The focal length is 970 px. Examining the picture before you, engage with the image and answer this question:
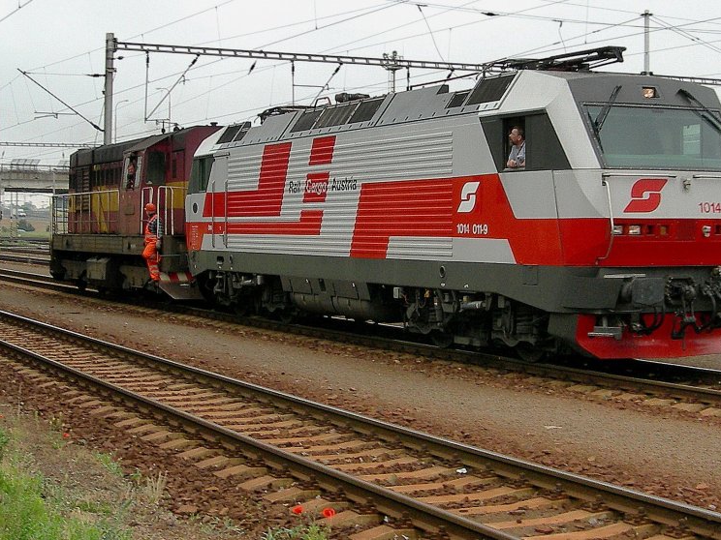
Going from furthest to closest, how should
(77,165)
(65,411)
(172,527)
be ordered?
(77,165) → (65,411) → (172,527)

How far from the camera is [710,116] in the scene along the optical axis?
11.8 metres

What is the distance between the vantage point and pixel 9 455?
8.19 metres

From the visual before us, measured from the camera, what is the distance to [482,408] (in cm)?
1024

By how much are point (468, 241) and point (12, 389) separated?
5.98m

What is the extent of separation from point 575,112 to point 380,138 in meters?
3.70

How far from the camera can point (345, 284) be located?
1506cm

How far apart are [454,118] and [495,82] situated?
71 centimetres

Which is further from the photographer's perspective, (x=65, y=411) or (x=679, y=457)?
(x=65, y=411)

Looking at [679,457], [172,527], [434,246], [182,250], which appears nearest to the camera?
[172,527]

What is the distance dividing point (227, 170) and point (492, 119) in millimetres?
7512

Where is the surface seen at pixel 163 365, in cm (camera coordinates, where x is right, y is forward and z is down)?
(-263, 1296, 127)

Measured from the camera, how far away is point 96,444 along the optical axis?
916cm

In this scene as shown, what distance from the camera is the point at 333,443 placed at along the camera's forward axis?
8866mm

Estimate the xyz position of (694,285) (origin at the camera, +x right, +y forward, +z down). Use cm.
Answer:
(387, 1130, 19)

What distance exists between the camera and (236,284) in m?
18.4

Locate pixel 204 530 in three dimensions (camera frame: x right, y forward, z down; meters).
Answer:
(-1.06, 6.60, 1.77)

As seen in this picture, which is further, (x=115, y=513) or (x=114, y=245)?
(x=114, y=245)

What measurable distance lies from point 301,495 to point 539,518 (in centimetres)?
177

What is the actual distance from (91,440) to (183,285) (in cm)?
1175

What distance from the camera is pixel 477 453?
7810 mm

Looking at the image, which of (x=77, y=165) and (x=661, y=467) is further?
(x=77, y=165)

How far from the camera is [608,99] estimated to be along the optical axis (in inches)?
444
